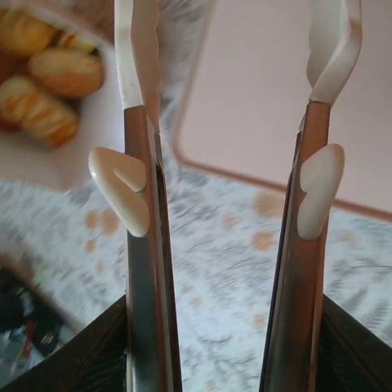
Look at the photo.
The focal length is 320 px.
(1) Estimate the camera's range to the fake bread at pixel (67, 72). I need it in cm. Reply in plain English.
Solution: That's 44.4 cm.
(2) Estimate the distance from the camera to point (65, 84). I need it in cm. Reply in plain English.
Solution: Its depth is about 45.3 cm.
(3) Quick one: depth of point (378, 117) in cm? Reply in plain English.
Solution: 26.9 cm or so.
(4) Along the viewing direction, how far away is point (228, 79) in cm? Reply in plain English.
Solution: Its depth is about 36.3 cm.
(5) Would you say point (172, 23) sits under 87 cm away from the camera?
Solution: yes
(6) How far does the camera sit from point (301, 226) in cm? Reply in plain English.
Solution: Somewhere near 7.9 cm.
(7) Who's closer to the camera, point (23, 84) or point (312, 239)? Reply in plain English.
Solution: Point (312, 239), by the look of it.
